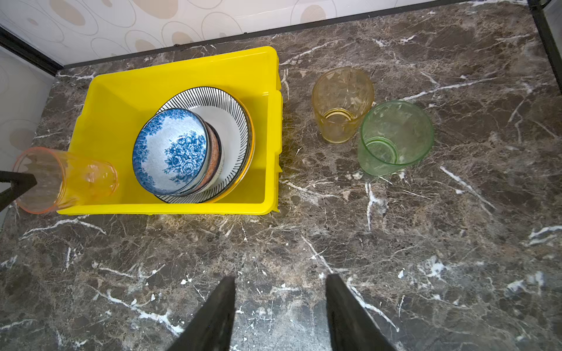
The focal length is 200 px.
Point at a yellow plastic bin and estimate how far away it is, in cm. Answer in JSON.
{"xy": [170, 209], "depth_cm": 27.3}
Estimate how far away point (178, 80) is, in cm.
35.8
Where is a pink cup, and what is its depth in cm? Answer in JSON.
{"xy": [66, 179], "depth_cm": 26.4}
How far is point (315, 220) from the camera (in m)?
0.328
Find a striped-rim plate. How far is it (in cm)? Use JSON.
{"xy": [234, 127], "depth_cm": 35.1}
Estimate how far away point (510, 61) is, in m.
0.328
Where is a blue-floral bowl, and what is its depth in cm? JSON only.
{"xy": [172, 152], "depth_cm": 31.6}
